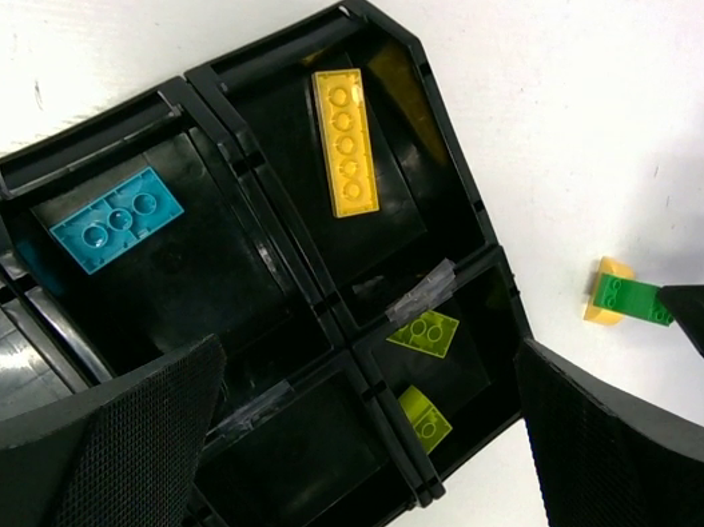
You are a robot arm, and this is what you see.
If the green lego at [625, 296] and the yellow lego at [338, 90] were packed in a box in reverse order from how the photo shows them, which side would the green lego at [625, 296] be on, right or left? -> left
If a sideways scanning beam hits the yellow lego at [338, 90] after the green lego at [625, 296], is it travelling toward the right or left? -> left
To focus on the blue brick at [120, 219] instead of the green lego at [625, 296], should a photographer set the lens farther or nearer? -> nearer
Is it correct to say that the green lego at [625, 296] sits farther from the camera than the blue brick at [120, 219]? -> yes
